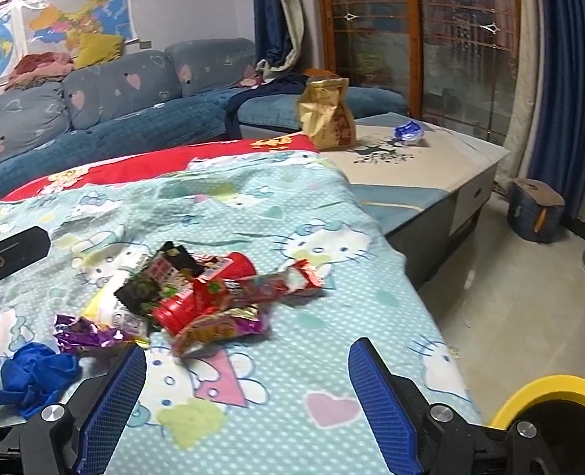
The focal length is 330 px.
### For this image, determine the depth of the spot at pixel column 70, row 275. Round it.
0.3 m.

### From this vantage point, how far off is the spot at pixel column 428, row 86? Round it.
2.2 m.

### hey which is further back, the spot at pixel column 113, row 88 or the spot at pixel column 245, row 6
The spot at pixel column 245, row 6.

